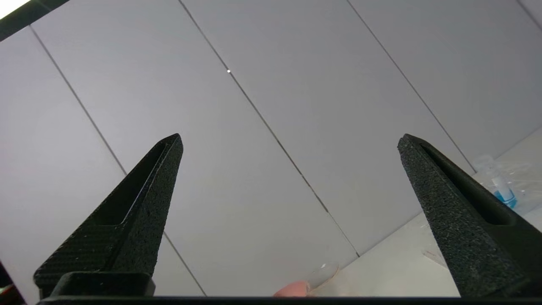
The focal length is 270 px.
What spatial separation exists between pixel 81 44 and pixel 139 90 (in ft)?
0.682

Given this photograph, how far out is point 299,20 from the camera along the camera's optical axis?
30.41 inches

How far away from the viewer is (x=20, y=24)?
0.774 metres

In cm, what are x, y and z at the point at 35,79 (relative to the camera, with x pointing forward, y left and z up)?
(75.5, 65.1, 19.9)

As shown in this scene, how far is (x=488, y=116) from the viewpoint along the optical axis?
76.0cm

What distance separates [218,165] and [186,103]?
0.194 m

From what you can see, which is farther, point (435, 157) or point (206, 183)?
point (206, 183)

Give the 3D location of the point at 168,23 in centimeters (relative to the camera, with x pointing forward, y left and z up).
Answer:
(76.5, 28.0, 35.9)

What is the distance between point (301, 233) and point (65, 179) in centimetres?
66.8

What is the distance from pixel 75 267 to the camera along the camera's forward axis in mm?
63

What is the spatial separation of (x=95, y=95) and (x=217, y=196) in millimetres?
440

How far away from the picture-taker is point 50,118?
0.751 m

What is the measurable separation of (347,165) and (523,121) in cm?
51.2

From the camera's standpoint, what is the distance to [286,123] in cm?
75.9

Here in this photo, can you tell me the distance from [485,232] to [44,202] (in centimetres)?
95.8

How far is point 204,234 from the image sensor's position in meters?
0.744

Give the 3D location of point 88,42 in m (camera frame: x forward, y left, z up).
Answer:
(0.755, 0.503, 0.302)

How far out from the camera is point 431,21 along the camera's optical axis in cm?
76.8

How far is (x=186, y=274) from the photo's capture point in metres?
0.742

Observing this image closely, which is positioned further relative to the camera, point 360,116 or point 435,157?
point 360,116
